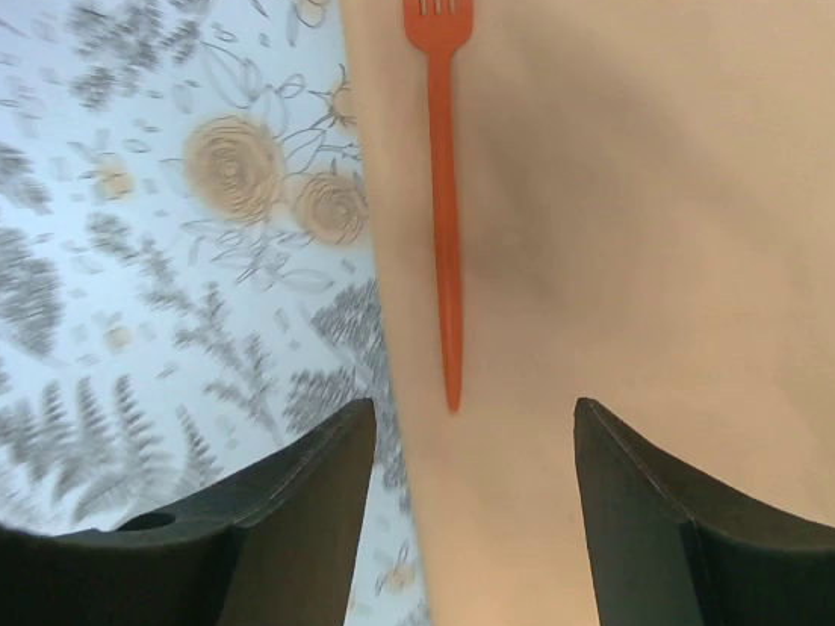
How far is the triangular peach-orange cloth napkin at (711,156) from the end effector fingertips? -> 13.3 centimeters.
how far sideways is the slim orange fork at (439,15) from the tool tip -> Left 1.3 centimeters.
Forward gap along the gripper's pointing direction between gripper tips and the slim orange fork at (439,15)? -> 13.6 centimeters.
